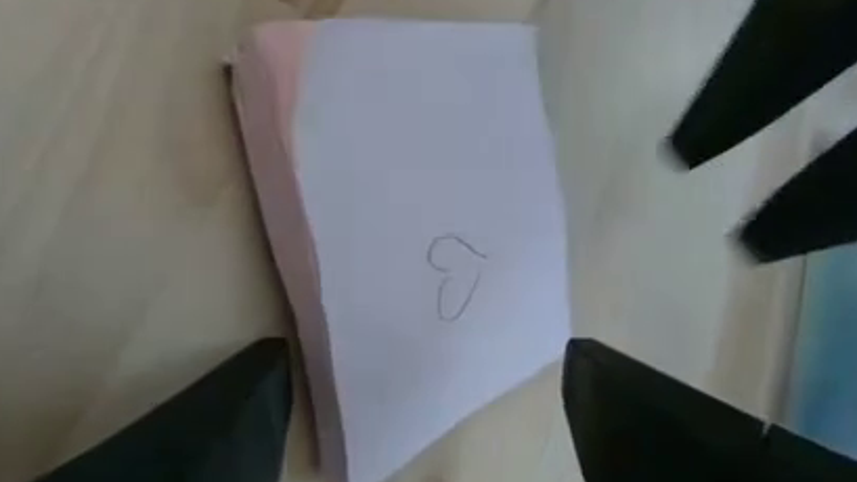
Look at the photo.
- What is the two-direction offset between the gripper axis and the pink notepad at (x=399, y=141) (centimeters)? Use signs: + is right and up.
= [-0.4, 3.4]
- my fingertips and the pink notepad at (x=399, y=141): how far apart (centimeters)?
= 3.6
